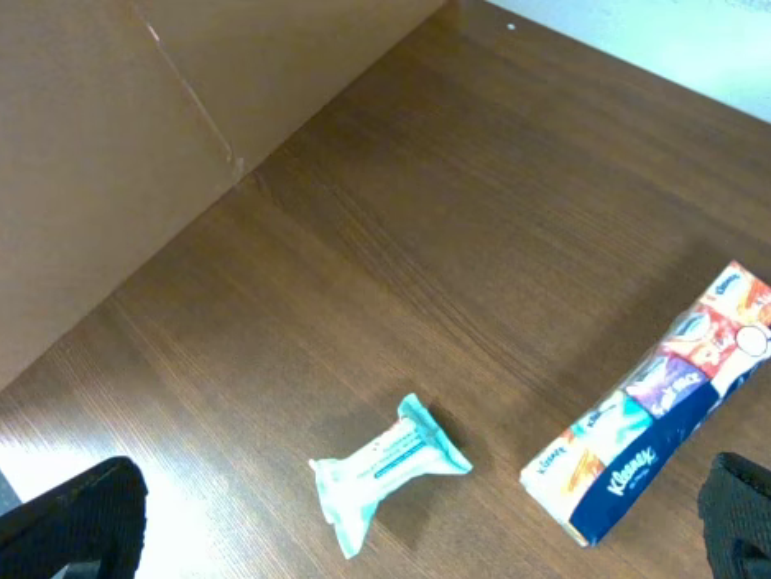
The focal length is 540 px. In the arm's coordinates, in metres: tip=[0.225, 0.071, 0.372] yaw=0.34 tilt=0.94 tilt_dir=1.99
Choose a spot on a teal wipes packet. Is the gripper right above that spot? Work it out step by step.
Teal wipes packet: pixel (411, 451)
Spot straight below the gripper: (489, 553)
Offset right in the picture ≈ -0.060 m
Offset up in the picture ≈ 0.074 m
Picture right, in the arm's axes = (cos(yaw), sin(yaw)) = (cos(0.34), sin(0.34)) = (0.943, 0.333)
Picture up, in the arm's axes = (-sin(yaw), cos(yaw)) = (-0.333, 0.943)
Move = offset right × picture right + offset up × picture up = -0.060 × (0.943, 0.333) + 0.074 × (-0.333, 0.943) = (-0.081, 0.050) m
New position = tip + move = (0.225, 0.071) + (-0.081, 0.050) = (0.144, 0.121) m
Length of the move = √((-0.081)² + 0.050²) = 0.095 m
Lined up (within 0.02 m)? 0.095 ≥ 0.02, so no
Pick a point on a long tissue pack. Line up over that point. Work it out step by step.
Long tissue pack: pixel (594, 469)
Spot straight below the gripper: (489, 553)
Offset right in the picture ≈ 0.082 m
Offset up in the picture ≈ 0.056 m
Picture right, in the arm's axes = (cos(yaw), sin(yaw)) = (cos(0.34), sin(0.34)) = (0.943, 0.333)
Picture up, in the arm's axes = (-sin(yaw), cos(yaw)) = (-0.333, 0.943)
Move = offset right × picture right + offset up × picture up = 0.082 × (0.943, 0.333) + 0.056 × (-0.333, 0.943) = (0.059, 0.080) m
New position = tip + move = (0.225, 0.071) + (0.059, 0.080) = (0.284, 0.151) m
Length of the move = √(0.059² + 0.080²) = 0.099 m
Lined up before moving (within 0.02 m)? 0.099 ≥ 0.02, so no
